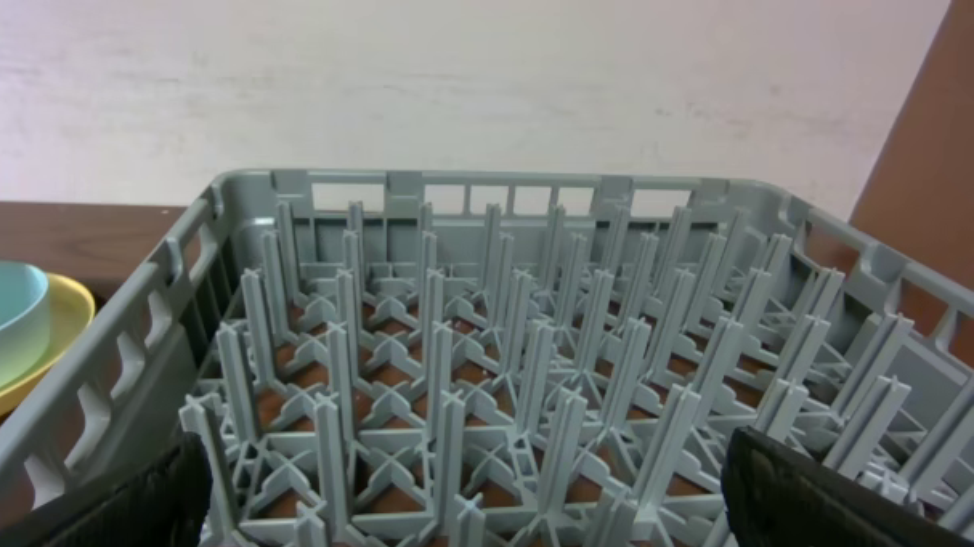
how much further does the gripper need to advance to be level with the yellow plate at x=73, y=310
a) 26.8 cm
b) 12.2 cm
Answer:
a
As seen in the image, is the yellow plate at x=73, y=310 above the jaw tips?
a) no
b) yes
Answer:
b
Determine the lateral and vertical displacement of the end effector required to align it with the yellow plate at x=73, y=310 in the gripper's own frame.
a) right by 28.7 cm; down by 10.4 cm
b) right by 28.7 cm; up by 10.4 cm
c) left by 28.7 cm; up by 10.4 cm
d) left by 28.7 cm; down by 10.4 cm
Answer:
d
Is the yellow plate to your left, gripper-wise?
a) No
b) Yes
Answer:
b
